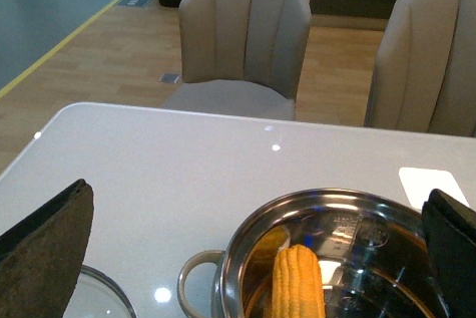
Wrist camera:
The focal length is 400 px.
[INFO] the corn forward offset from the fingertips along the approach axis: 5.4 inches
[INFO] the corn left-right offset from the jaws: right 2.3 inches
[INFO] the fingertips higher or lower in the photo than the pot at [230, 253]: higher
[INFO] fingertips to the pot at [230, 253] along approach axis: 6.4 inches
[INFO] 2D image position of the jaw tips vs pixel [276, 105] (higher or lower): lower
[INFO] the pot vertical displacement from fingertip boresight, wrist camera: down 8.2 inches
